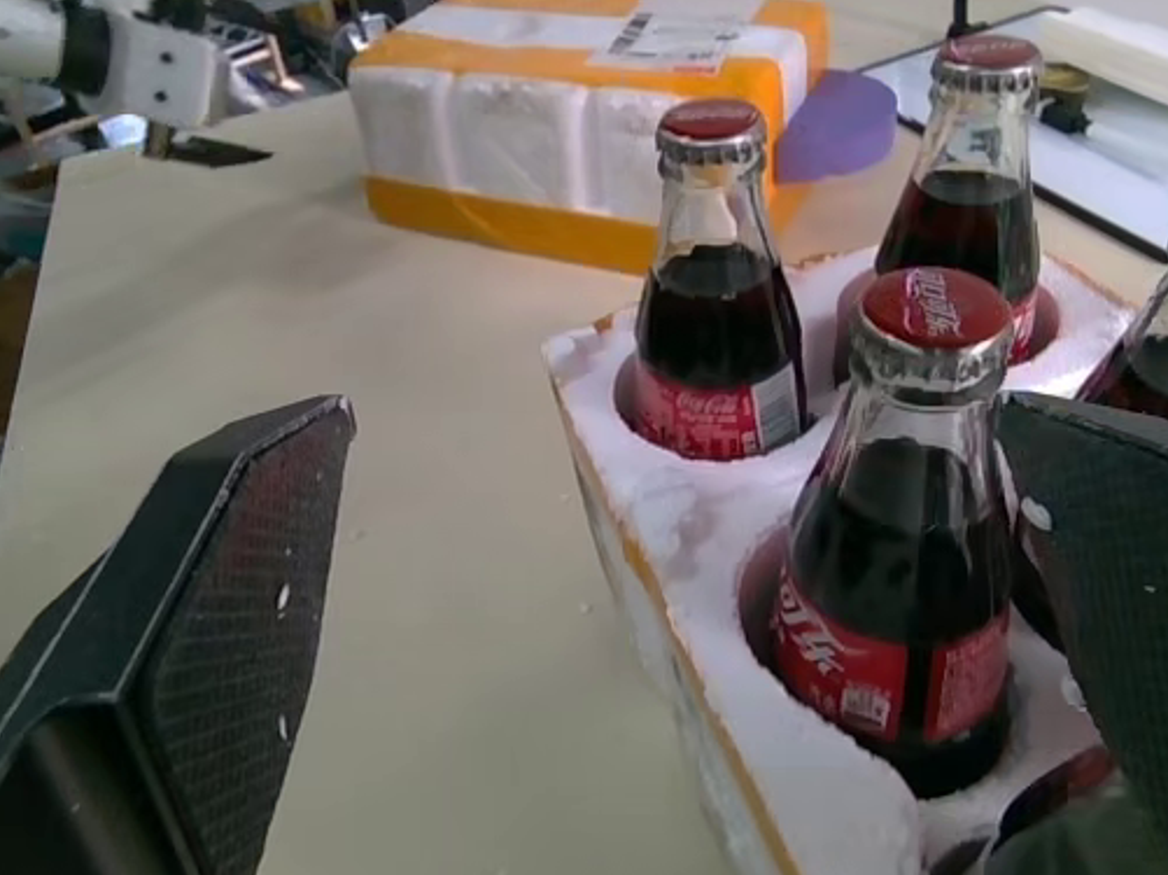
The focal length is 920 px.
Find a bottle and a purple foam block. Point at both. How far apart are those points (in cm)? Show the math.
Bottle: at (896, 584), depth: about 18.4 cm
Purple foam block: at (842, 131), depth: about 50.2 cm
Gap in the image plane: about 20.0 cm
Depth gap = 50.2 - 18.4 = 31.8 cm
Distance = sqrt(gap in the image plane^2 + depth gap^2) = sqrt(20.0^2 + 31.8^2) = 37.6 cm
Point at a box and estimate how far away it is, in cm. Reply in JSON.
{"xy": [828, 841], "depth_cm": 17.6}
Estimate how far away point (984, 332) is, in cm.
15.6
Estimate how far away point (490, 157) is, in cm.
51.5
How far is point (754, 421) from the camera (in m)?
0.26
